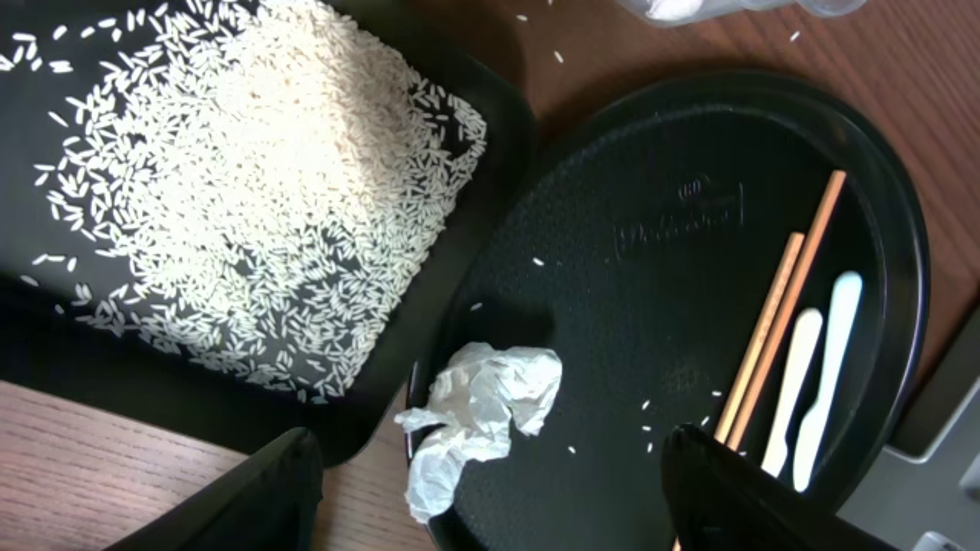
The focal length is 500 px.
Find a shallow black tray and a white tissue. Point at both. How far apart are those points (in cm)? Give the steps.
Shallow black tray: at (66, 360), depth ≈ 19.6 cm
White tissue: at (495, 384), depth ≈ 23.9 cm
Difference across the image ≈ 17.2 cm
Depth difference = 23.9 - 19.6 = 4.3 cm
Distance = √(difference across the image² + depth difference²) = √(17.2² + 4.3²) = 17.7 cm
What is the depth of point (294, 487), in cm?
8.8
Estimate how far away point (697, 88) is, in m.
0.257
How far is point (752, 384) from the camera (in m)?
0.331
